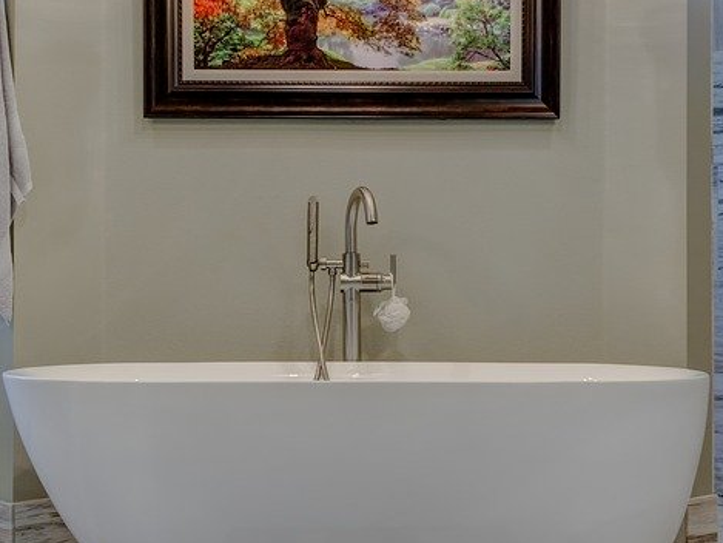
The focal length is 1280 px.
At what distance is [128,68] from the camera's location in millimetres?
3266

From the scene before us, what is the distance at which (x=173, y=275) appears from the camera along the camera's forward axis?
129 inches

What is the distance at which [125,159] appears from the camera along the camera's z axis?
10.7 ft

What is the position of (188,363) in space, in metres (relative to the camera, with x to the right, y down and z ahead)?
(-0.43, 0.23, 3.14)

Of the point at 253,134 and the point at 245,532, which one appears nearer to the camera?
the point at 245,532

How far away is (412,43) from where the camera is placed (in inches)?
127

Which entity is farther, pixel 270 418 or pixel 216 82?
pixel 216 82

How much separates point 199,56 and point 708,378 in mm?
1482

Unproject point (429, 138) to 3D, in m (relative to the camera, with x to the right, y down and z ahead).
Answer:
(0.17, -0.34, 3.25)

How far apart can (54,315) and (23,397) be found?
2.04 ft

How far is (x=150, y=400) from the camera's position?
7.93 feet

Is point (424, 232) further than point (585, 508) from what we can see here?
Yes

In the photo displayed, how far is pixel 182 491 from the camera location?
2.43 m

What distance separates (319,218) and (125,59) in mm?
643

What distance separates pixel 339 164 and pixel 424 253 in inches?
12.4

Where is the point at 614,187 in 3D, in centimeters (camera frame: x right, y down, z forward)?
(64, -21, 322)

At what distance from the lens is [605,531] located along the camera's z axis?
8.16 ft

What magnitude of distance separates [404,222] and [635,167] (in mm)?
596

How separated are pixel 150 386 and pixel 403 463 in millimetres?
498

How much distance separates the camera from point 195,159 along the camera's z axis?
3.27m

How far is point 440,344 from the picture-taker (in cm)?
328
